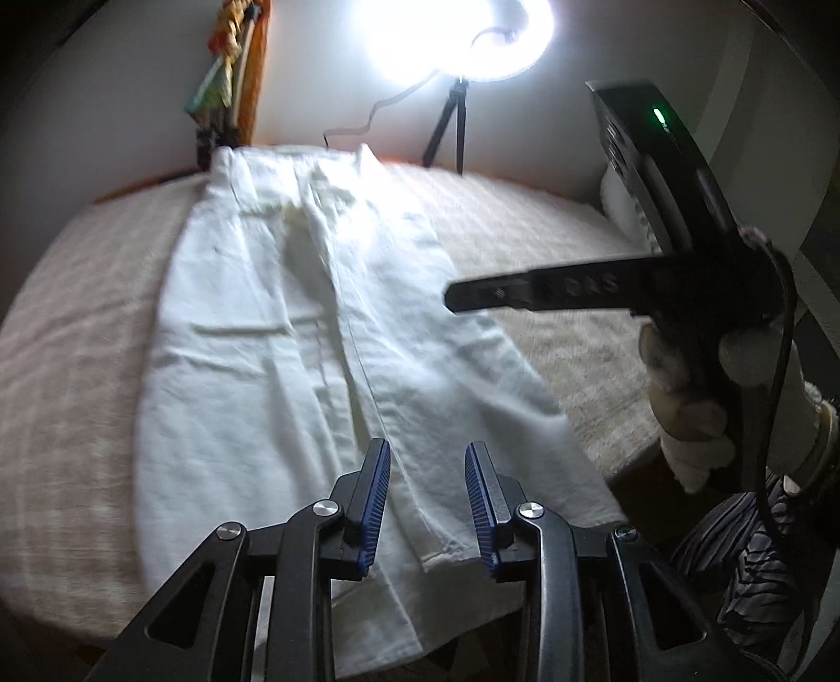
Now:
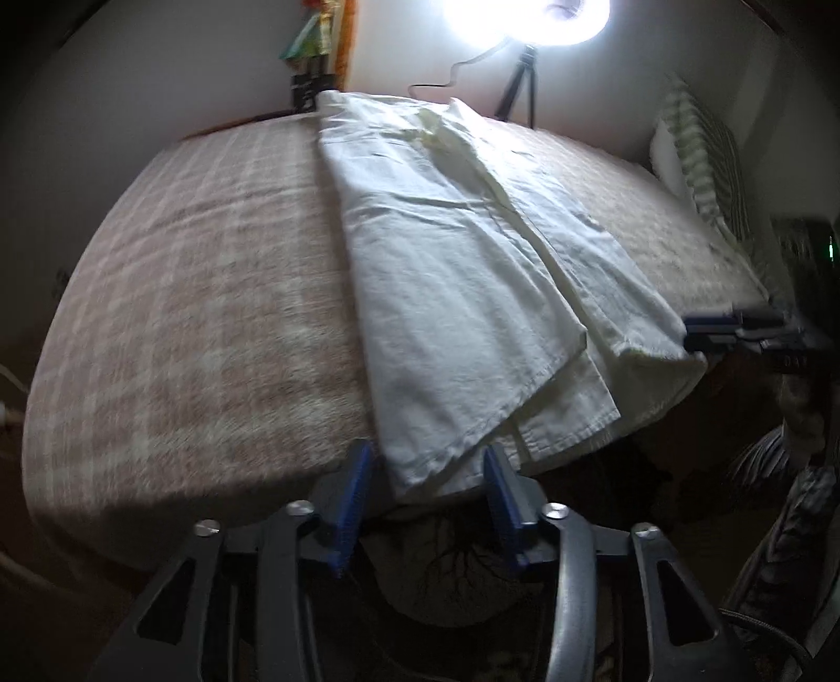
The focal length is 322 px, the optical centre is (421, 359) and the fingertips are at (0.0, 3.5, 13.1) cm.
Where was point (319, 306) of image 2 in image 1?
[117, 481]
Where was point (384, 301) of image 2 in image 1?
[145, 500]
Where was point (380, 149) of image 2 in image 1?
[227, 240]
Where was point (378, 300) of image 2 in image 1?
[141, 497]
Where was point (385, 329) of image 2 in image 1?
[145, 533]
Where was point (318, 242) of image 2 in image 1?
[130, 392]
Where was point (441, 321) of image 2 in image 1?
[193, 532]
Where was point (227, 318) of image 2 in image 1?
[60, 477]
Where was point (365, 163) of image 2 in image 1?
[198, 269]
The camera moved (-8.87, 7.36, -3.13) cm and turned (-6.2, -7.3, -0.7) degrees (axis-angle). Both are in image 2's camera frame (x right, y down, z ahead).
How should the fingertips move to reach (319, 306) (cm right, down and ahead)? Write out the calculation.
Same point in image 1: (117, 481)
Lens distortion: too large to triangulate
Depth by eye ≈ 15.1 cm
Right of the camera ≈ -5.0 cm
Down from the camera ≈ -2.6 cm
From the fingertips = (right, down, depth) − fingertips = (-5.0, -2.6, 15.1) − (0.0, 3.5, 13.1) = (-5.0, -6.1, 2.0) cm
Between the fingers? no
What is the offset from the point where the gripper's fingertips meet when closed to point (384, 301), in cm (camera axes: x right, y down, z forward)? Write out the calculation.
Same point in image 1: (145, 500)
Lens distortion: too large to triangulate
Depth by eye ≈ 14.1 cm
Right of the camera = (x − centre x) × depth / focal length = (384 − 421) × 14.1 / 322 = -1.6 cm
Down from the camera = (y − centre y) × depth / focal length = (301 − 359) × 14.1 / 322 = -2.5 cm
From the fingertips = (right, down, depth) − fingertips = (-1.6, -2.5, 14.1) − (0.0, 3.5, 13.1) = (-1.6, -6.0, 1.0) cm
Between the fingers? no
